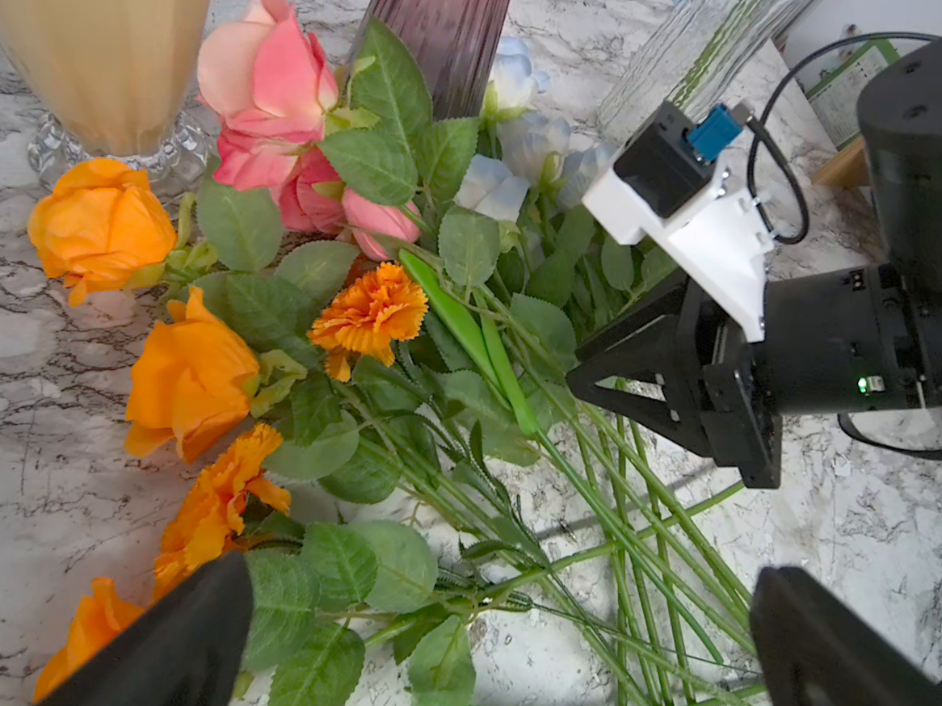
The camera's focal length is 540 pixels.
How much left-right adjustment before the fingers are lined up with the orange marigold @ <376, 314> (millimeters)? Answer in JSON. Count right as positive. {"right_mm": -60}
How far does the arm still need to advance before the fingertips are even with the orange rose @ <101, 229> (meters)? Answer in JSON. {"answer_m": 0.175}
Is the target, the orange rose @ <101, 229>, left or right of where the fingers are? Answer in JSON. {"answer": "left"}
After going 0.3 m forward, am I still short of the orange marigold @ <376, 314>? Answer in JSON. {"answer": false}
